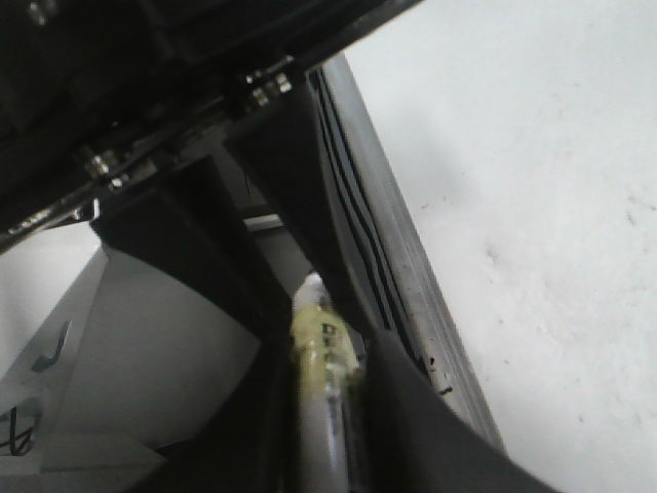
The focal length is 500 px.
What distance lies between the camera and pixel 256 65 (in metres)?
0.107

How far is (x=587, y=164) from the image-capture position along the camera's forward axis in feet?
0.668

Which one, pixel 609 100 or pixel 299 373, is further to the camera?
pixel 609 100

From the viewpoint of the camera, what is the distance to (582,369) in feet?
0.612

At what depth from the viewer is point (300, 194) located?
0.119 meters

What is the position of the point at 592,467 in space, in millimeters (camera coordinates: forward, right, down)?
(177, 91, 81)

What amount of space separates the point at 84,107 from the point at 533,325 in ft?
0.582

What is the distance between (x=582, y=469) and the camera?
0.586ft

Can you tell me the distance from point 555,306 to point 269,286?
120 mm

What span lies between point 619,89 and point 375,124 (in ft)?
0.433

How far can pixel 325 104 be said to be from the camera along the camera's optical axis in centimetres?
31.0

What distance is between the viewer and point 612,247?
19.0 cm

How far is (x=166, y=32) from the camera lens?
91 millimetres

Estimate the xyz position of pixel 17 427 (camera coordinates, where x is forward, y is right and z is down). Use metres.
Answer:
(0.440, -0.273, 0.167)

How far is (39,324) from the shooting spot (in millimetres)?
393

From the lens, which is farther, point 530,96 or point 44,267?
point 44,267

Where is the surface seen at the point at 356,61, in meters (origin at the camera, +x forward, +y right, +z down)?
(0.328, 0.016, -0.114)

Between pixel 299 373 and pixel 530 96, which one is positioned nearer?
pixel 299 373

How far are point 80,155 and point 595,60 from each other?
20.2 centimetres

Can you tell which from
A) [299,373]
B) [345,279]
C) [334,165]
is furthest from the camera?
[334,165]

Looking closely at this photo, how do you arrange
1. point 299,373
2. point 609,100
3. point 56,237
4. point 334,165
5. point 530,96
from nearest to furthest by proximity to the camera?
point 299,373 < point 609,100 < point 530,96 < point 334,165 < point 56,237

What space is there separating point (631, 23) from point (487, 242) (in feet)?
0.346
